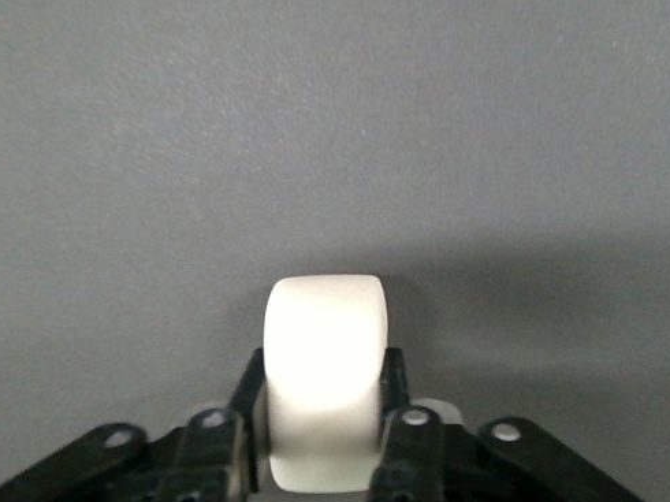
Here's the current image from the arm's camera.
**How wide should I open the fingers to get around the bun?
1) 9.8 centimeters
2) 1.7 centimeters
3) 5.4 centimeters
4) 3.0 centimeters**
4) 3.0 centimeters

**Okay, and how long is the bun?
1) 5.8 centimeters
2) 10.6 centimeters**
1) 5.8 centimeters

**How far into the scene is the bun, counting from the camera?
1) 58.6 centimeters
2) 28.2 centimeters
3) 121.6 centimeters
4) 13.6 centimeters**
4) 13.6 centimeters

